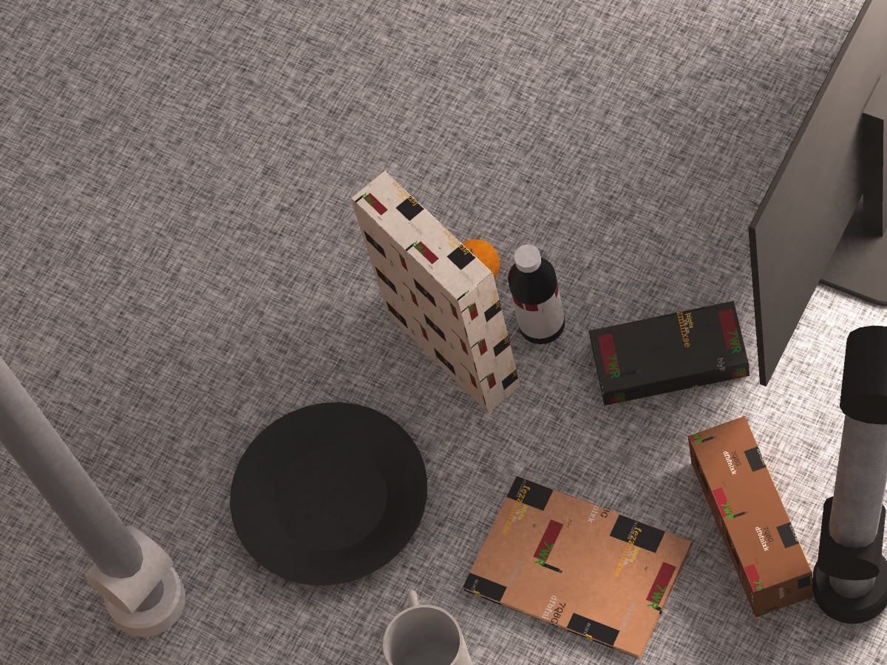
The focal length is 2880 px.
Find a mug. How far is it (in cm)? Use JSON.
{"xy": [424, 637], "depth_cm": 326.6}
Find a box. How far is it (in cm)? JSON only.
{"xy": [669, 353], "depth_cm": 337.7}
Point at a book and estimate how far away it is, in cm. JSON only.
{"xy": [578, 567], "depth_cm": 329.4}
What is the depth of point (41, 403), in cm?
349.5
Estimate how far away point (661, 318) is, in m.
3.40
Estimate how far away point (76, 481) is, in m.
3.08
